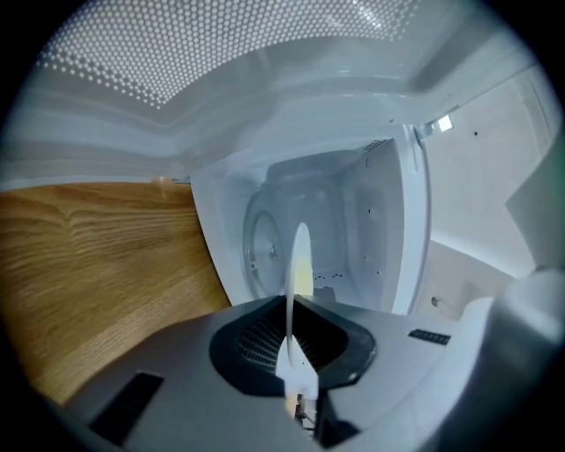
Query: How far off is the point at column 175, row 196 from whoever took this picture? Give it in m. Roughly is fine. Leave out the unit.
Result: 0.12
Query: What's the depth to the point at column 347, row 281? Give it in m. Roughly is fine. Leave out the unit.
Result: 0.34
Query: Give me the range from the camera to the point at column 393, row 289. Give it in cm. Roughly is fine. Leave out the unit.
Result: 13
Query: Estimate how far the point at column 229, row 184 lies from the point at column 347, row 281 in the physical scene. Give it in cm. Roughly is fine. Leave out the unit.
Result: 37
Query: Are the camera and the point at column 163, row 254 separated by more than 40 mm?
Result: yes
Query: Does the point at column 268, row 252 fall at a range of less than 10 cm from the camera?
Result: no
